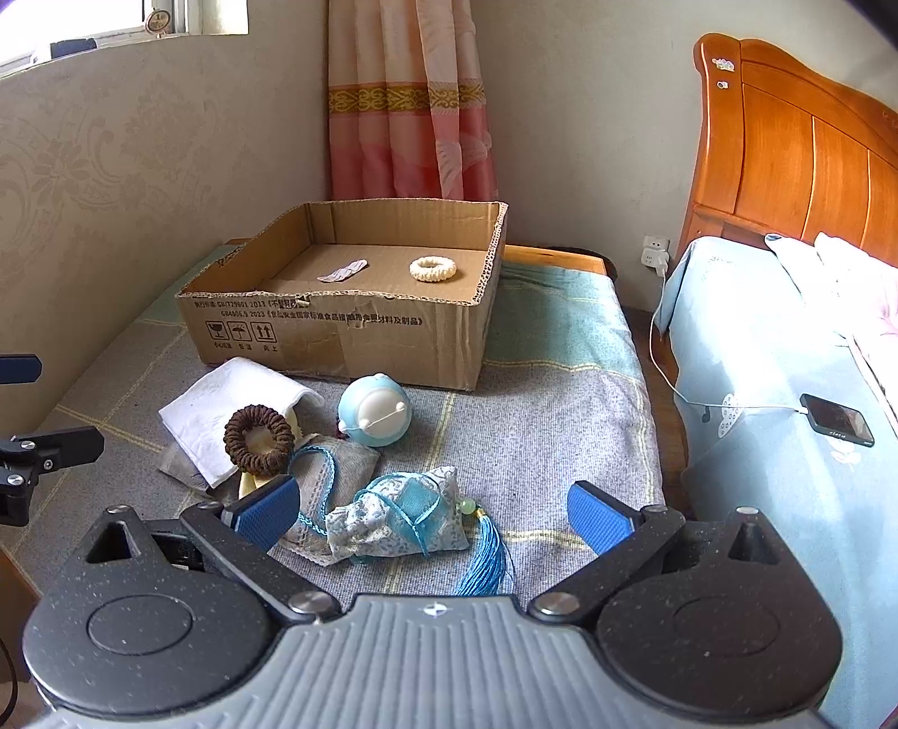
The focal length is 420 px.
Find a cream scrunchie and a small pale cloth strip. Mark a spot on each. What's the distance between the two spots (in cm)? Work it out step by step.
Cream scrunchie: at (431, 268), depth ≈ 40.9 cm
Small pale cloth strip: at (343, 271), depth ≈ 43.2 cm
Difference in the image plane ≈ 9.5 cm
Depth difference = 43.2 - 40.9 = 2.3 cm
Distance = √(difference in the image plane² + depth difference²) = √(9.5² + 2.3²) = 9.8 cm
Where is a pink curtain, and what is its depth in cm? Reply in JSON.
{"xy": [408, 111], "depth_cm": 74.0}
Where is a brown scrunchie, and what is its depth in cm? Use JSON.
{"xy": [260, 430], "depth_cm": 24.8}
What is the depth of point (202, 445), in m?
0.244
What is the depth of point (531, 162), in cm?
109.2
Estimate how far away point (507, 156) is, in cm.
109.6
